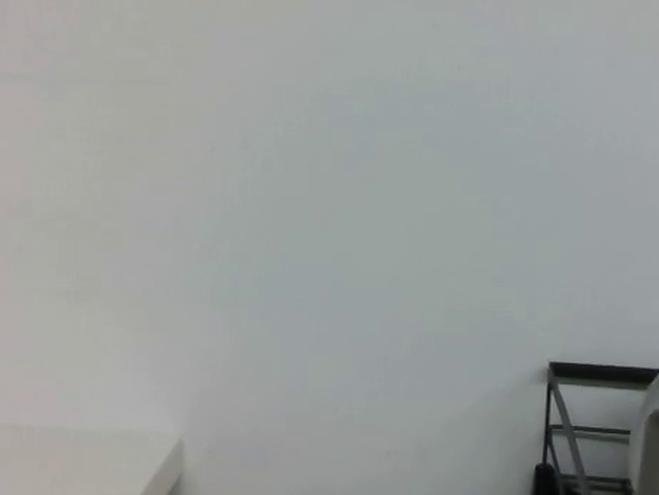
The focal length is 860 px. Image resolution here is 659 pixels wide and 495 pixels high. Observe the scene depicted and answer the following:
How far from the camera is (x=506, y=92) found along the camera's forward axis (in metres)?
0.661

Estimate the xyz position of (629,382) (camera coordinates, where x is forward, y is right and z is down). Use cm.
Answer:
(70.5, 24.8, 11.1)

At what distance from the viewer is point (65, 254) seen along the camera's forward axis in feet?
2.447

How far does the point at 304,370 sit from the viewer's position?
0.747m

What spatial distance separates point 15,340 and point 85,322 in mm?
67

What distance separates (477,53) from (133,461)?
434 millimetres

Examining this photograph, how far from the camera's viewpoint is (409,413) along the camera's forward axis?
744 mm

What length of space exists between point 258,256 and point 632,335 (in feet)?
1.030

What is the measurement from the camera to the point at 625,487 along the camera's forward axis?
29.30 inches

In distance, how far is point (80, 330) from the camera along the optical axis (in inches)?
30.06

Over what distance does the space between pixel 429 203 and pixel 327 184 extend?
84 mm

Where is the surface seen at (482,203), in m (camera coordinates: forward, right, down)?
(0.686, 0.122, -0.036)

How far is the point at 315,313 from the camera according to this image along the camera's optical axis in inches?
28.79

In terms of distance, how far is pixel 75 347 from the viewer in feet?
2.520
